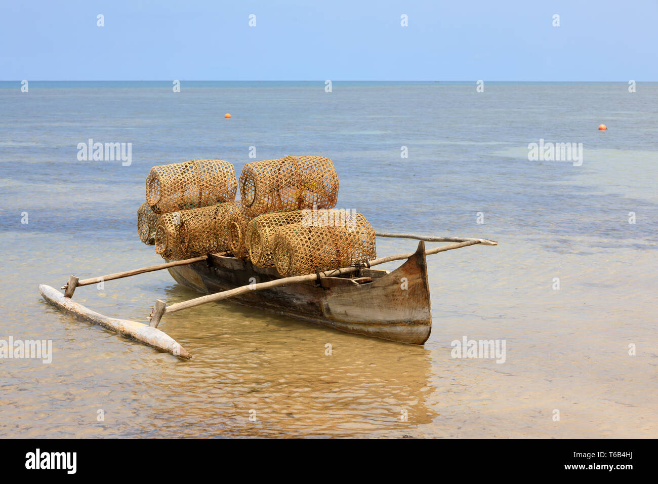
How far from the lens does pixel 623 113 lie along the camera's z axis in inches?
2687

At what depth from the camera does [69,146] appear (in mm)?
36125

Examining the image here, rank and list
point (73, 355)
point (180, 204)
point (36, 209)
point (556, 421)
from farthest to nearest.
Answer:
1. point (36, 209)
2. point (180, 204)
3. point (73, 355)
4. point (556, 421)

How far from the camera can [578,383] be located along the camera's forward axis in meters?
7.91

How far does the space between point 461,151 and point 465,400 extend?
28.4 meters

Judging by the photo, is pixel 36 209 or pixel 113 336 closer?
pixel 113 336

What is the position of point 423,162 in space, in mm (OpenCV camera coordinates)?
(3807, -3195, 30516)

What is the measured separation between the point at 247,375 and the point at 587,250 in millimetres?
8472

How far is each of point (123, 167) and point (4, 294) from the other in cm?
1742

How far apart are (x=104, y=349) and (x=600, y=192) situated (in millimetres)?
17084

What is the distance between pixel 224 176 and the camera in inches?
450

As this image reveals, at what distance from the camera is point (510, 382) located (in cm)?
796

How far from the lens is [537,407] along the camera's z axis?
725 centimetres

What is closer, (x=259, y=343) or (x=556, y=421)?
(x=556, y=421)

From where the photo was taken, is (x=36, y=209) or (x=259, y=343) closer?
(x=259, y=343)

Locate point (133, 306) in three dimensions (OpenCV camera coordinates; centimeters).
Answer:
(-286, 94, 1108)

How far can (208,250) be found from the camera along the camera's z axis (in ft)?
36.2

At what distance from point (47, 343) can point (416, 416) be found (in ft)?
15.7

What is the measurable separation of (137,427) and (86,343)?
2.74m

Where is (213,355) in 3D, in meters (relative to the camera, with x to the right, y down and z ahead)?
(-1.34, 1.32, 8.80)

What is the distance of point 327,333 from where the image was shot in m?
9.52

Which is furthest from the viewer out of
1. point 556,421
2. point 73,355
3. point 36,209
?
point 36,209

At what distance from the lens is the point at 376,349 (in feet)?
29.2
